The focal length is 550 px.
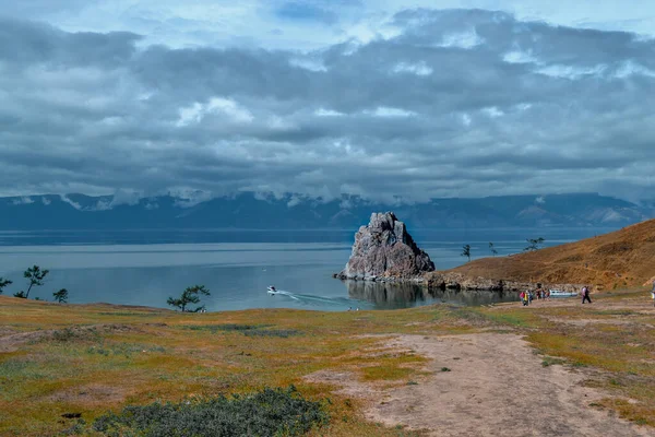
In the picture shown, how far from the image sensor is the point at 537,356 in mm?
39688

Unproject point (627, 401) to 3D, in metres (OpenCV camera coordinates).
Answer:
(14.66, 8.94, 27.00)

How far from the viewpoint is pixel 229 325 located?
71250 mm

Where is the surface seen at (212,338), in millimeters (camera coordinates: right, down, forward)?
(-12047, 12504, 57750)

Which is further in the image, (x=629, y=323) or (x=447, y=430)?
(x=629, y=323)

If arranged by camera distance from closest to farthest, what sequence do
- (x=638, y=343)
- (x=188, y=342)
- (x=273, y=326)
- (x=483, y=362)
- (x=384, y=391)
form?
(x=384, y=391) < (x=483, y=362) < (x=638, y=343) < (x=188, y=342) < (x=273, y=326)

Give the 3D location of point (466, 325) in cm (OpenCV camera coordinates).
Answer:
(1573, 1203, 6241)

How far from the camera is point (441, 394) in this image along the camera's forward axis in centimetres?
2953

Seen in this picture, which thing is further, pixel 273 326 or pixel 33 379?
pixel 273 326

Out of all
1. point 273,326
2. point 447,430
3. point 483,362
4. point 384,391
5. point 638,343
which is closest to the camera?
point 447,430

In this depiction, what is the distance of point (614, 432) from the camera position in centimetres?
2291

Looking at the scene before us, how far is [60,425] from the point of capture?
84.0ft

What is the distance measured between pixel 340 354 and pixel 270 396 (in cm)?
1727

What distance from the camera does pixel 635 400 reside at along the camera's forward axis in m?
27.1

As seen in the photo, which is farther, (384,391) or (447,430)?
(384,391)

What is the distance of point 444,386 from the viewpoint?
103 feet

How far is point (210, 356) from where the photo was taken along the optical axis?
147ft

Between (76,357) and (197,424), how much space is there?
2039cm

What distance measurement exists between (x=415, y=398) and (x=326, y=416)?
537 centimetres

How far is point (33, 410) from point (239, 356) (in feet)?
63.6

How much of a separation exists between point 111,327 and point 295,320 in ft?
97.6

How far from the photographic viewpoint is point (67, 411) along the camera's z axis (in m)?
27.8

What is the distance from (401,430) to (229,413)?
26.8 feet
